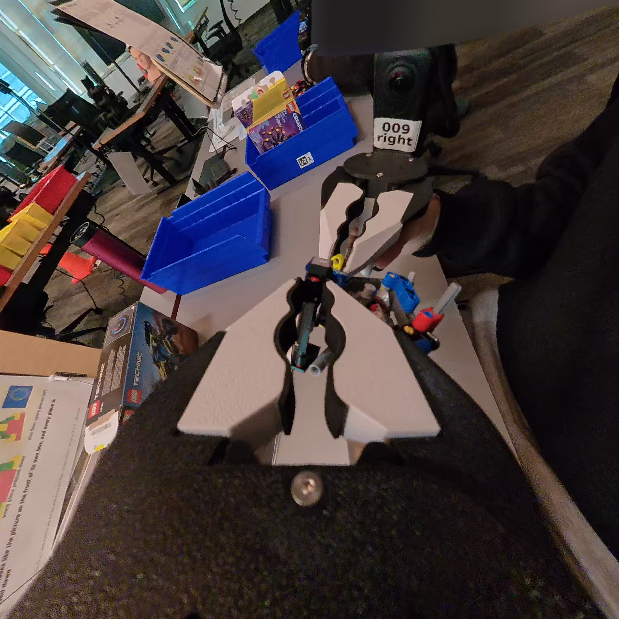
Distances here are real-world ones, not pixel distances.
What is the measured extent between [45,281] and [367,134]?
1896mm

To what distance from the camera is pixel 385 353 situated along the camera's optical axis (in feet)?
0.28

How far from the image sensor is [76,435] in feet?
1.28

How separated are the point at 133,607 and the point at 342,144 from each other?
80.4 cm

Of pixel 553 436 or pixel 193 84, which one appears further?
pixel 193 84

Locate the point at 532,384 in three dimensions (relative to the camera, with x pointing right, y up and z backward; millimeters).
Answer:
(241, -81, -281)

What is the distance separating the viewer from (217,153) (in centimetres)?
107.6

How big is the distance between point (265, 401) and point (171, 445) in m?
0.02

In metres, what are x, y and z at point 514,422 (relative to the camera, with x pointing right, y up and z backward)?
(0.238, -0.132, -0.303)

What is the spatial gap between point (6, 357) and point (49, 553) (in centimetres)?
27.0

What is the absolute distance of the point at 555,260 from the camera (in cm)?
26.2

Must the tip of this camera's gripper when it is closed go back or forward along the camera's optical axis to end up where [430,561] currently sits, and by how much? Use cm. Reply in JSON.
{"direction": "back", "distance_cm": 11.1}

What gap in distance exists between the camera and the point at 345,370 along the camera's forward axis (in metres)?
0.08

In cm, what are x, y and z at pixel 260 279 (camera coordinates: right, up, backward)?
(-10.6, 6.5, -56.2)

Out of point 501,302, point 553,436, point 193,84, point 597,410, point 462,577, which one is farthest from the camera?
point 193,84

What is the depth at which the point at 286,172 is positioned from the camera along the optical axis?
0.72 m

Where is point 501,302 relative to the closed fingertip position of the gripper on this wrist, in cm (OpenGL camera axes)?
(27.0, -0.4, -21.2)

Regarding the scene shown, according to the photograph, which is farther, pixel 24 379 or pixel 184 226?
pixel 184 226

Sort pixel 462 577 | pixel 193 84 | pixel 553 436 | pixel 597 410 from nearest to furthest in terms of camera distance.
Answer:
pixel 462 577 < pixel 597 410 < pixel 553 436 < pixel 193 84

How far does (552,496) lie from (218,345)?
0.38 m

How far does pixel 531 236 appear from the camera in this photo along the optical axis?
0.28 m

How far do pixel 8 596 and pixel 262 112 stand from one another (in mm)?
903

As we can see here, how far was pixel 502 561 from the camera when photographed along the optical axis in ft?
0.14

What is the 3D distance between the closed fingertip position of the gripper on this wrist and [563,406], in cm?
28.2

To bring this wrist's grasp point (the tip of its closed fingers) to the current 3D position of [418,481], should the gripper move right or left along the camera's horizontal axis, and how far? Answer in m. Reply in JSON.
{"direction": "right", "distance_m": 0.022}

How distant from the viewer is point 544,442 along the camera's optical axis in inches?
10.52

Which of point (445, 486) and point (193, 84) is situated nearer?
point (445, 486)
